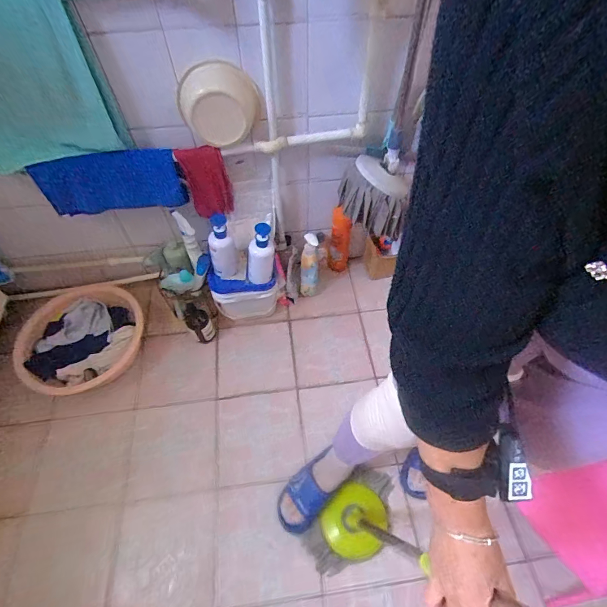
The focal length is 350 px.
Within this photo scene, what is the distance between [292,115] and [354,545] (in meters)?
1.066

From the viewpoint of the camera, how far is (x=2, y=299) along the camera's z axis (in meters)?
1.154

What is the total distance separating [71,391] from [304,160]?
0.929m

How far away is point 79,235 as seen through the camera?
3.732 feet

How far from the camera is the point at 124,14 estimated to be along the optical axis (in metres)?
0.695

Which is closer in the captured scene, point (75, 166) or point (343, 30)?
point (343, 30)

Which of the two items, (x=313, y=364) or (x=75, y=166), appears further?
(x=313, y=364)

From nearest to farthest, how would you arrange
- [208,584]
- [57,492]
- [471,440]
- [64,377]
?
1. [471,440]
2. [208,584]
3. [57,492]
4. [64,377]

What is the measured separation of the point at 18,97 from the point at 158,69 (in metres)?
0.303

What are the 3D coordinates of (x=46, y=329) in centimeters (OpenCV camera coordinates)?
(-79.7, 8.0, 109.8)

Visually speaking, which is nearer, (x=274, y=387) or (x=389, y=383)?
(x=389, y=383)

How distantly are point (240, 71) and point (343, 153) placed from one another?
324 millimetres

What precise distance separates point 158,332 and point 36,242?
1.506ft

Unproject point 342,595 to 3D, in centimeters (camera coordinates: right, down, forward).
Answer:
(8.9, 66.9, 81.1)

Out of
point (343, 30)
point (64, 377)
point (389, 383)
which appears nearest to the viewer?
point (389, 383)

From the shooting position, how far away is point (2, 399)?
110.7 centimetres

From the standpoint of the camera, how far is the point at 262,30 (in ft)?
2.430

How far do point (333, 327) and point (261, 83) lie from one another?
0.744 metres

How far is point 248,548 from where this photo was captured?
2.878 feet

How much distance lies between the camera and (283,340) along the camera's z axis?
1.183 m

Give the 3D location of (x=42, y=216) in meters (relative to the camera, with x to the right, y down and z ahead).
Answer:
(-0.772, -0.257, 1.047)

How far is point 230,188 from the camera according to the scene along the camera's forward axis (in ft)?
3.384

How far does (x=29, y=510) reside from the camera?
0.906 m
